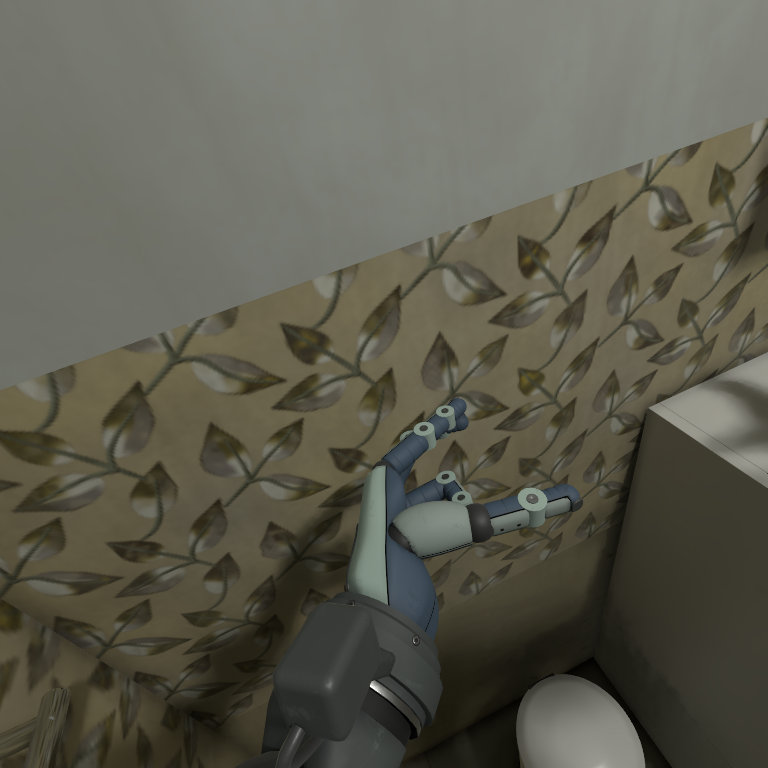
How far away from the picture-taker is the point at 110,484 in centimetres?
36.0

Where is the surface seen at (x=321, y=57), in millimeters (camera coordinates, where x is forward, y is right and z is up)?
(258, -38, 198)

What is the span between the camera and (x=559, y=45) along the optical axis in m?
0.301

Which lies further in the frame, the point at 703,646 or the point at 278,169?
the point at 703,646

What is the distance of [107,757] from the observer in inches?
16.78

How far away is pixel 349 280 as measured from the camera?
1.111 feet

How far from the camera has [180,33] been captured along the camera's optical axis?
0.758ft

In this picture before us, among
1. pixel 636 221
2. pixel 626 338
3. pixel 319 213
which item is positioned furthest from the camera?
pixel 626 338

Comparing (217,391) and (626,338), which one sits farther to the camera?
(626,338)

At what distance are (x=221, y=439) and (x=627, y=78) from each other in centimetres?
44.2

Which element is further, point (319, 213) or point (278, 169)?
point (319, 213)

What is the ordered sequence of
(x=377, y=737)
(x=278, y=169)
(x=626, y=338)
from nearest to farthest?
1. (x=377, y=737)
2. (x=278, y=169)
3. (x=626, y=338)

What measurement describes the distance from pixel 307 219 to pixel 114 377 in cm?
18.4

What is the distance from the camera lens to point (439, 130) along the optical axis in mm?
303

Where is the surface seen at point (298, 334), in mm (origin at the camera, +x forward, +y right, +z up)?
(348, -70, 40)

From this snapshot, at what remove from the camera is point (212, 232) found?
28.7 centimetres

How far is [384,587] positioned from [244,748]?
759mm

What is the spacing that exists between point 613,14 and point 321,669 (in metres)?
0.427

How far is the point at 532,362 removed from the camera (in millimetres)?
460

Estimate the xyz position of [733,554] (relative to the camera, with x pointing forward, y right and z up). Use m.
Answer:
(0.539, 0.444, -0.216)

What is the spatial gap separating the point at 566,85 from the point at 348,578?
0.370 m

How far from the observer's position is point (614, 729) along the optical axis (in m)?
0.758

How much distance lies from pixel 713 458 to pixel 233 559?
57.0 centimetres
